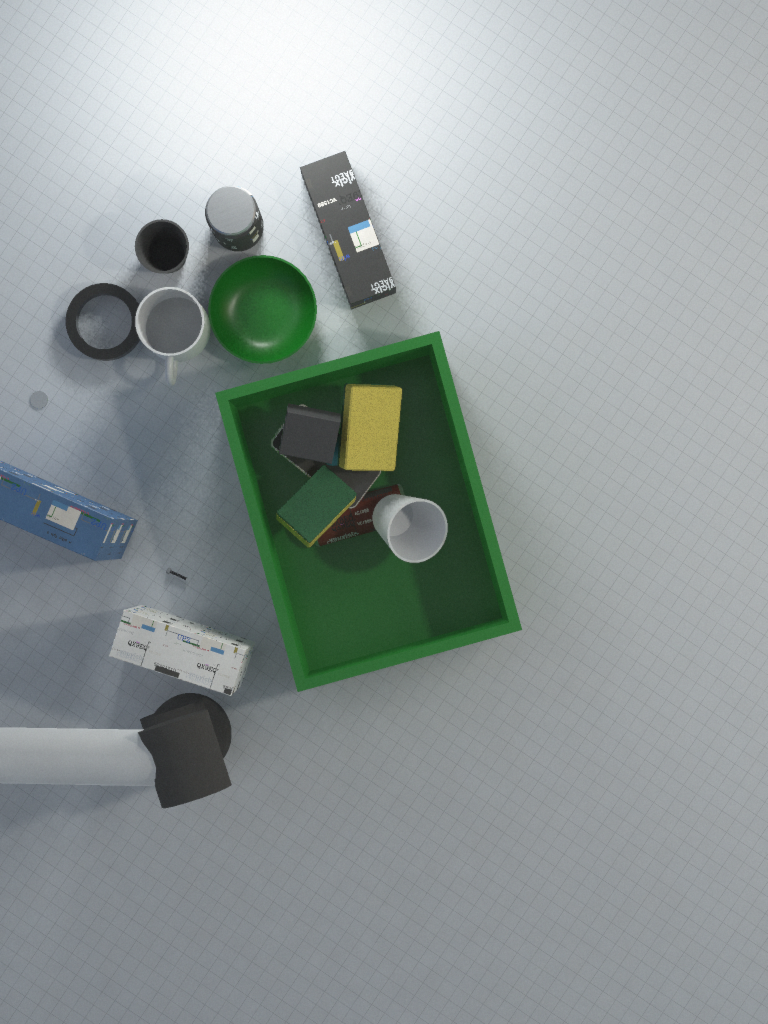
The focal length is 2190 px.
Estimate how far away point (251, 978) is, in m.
2.980
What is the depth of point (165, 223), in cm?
291.4
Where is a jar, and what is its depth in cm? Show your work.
Pixel: (234, 218)
Edge pixels: (211, 229), (257, 207)
Apparent size = √((257 - 211)² + (229 - 207)²) = 51 px
True size ≈ 6.6 cm
Distance from the camera = focal length × true size / apparent size = 2190 × 6.6 / 51 = 283.4 cm
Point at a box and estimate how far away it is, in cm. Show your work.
Pixel: (182, 649)
Edge pixels: (118, 628), (246, 669)
Apparent size = √((246 - 118)² + (669 - 628)²) = 134 px
True size ≈ 17.4 cm
Distance from the camera = focal length × true size / apparent size = 2190 × 17.4 / 134 = 284.4 cm
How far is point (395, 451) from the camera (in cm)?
287.0
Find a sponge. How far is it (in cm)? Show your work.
Pixel: (316, 506)
Edge pixels: (291, 531), (341, 480)
Apparent size = √((341 - 291)² + (531 - 480)²) = 71 px
True size ≈ 9.7 cm
Distance from the camera = focal length × true size / apparent size = 2190 × 9.7 / 71 = 299.2 cm
